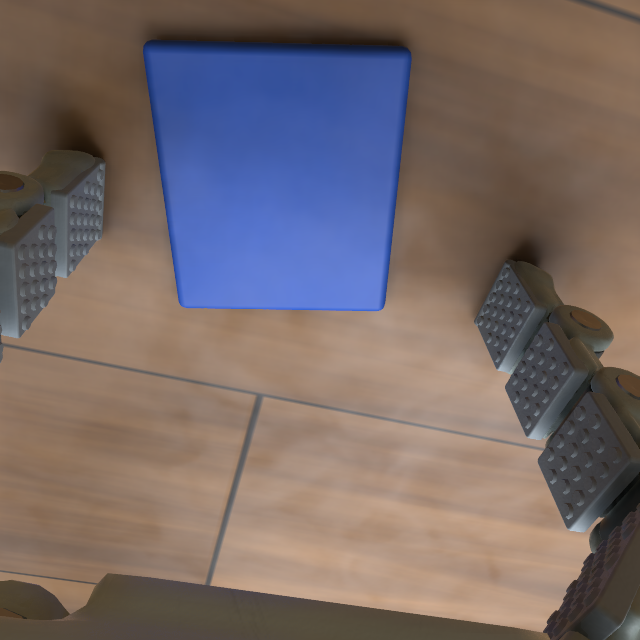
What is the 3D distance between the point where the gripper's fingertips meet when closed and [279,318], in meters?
0.026

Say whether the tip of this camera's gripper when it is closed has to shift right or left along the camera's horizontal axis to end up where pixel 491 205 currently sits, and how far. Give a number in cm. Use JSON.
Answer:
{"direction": "right", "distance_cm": 4.9}

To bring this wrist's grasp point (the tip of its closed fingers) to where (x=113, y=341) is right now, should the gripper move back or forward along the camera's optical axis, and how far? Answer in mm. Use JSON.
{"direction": "forward", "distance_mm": 21}

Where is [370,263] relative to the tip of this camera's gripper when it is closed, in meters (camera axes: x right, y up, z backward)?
(0.017, -0.003, -0.001)

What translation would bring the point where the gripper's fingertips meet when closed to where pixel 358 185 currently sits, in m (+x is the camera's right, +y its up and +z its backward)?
(0.013, 0.016, 0.011)

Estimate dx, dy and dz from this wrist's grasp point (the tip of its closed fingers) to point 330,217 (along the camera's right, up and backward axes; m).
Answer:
(0.006, 0.009, 0.007)

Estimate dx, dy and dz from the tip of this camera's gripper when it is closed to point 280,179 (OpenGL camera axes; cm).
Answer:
(-0.6, 1.7, 1.3)

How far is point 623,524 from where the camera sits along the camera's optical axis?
93mm

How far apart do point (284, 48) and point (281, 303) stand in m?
0.066

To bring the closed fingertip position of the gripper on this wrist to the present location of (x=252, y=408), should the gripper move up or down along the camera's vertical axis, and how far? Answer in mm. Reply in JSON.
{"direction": "down", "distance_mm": 48}

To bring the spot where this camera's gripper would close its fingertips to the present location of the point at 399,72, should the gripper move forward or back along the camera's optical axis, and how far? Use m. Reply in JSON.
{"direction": "back", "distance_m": 0.026}

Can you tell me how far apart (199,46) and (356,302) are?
76 mm

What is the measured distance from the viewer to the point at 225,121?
12.8 centimetres

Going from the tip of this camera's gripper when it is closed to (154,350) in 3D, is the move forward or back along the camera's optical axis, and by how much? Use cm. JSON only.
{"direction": "forward", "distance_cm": 2.4}

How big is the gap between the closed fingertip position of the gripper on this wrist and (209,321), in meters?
0.039

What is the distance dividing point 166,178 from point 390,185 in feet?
0.183

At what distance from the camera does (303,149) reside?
0.433 feet

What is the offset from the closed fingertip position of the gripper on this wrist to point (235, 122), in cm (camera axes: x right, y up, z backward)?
(-1.6, 2.8, 2.0)

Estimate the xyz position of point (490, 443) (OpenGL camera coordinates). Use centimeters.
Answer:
(6.1, -4.4, -19.7)

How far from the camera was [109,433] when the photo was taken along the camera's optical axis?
19.3 cm
